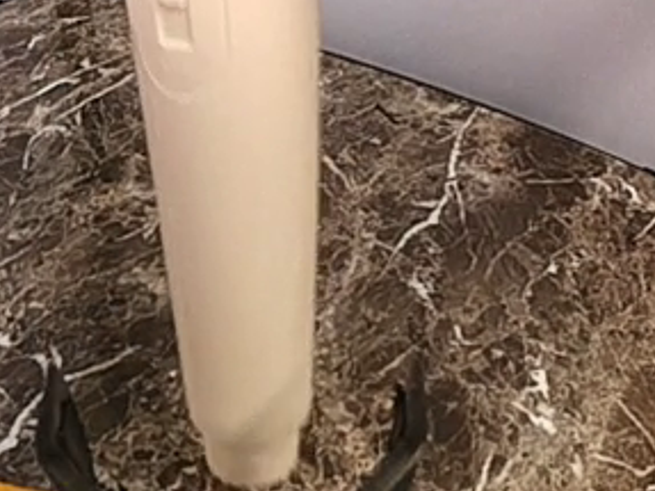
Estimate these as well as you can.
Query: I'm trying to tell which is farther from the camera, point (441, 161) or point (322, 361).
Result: point (441, 161)
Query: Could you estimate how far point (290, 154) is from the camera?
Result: 139 mm
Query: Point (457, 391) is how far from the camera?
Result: 410 mm
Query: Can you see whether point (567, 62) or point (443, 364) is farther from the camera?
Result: point (567, 62)
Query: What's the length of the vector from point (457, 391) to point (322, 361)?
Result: 74 mm
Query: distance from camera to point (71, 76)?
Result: 614 mm
